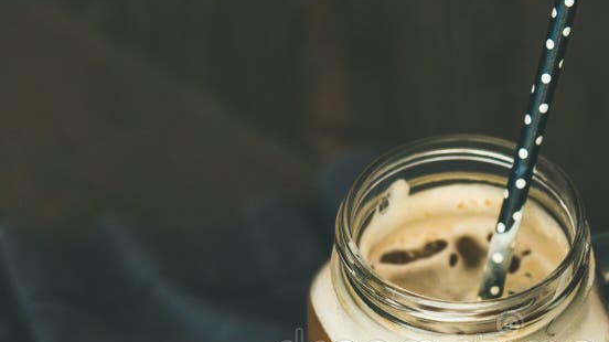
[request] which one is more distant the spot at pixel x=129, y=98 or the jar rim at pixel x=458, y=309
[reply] spot at pixel x=129, y=98
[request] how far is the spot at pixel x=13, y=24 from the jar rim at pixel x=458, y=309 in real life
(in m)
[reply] 0.291
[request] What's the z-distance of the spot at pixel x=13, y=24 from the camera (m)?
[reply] 0.667
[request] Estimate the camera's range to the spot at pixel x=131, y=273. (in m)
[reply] 0.608
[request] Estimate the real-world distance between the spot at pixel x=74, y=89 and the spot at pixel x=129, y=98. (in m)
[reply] 0.020
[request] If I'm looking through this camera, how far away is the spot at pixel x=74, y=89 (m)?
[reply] 0.651
